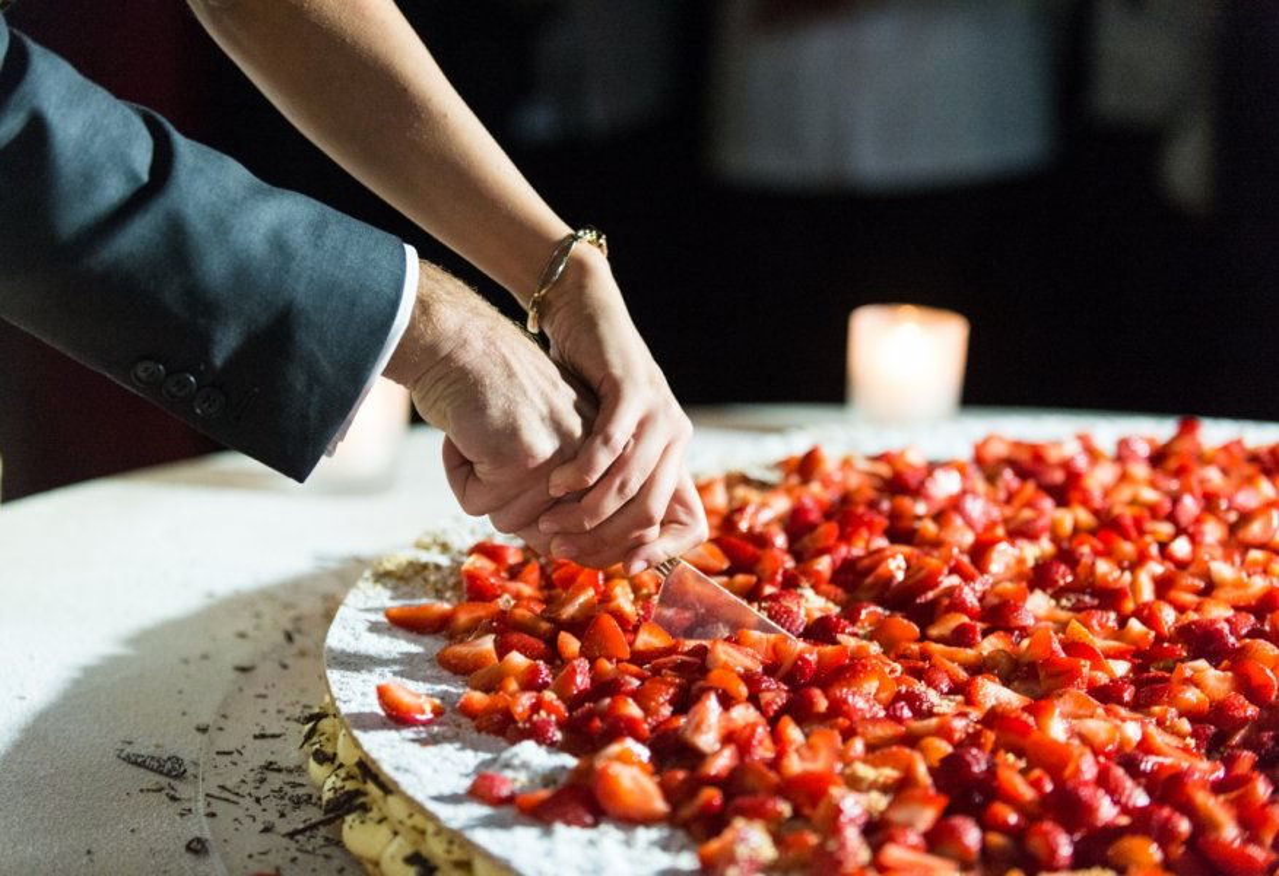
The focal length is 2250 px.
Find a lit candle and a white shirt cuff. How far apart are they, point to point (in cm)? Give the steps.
Lit candle: pixel (905, 362), depth ≈ 140.9 cm
White shirt cuff: pixel (390, 340), depth ≈ 88.3 cm
Offset across the image ≈ 26.5 cm
Depth offset = 140.9 - 88.3 = 52.6 cm
Distance = √(offset across the image² + depth offset²) = √(26.5² + 52.6²) = 58.9 cm
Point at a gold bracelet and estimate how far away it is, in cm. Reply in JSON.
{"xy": [559, 267], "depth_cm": 98.1}
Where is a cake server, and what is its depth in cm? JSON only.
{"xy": [703, 606], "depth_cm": 100.3}
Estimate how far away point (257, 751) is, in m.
0.978
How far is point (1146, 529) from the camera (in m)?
1.131
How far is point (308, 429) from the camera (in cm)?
88.6
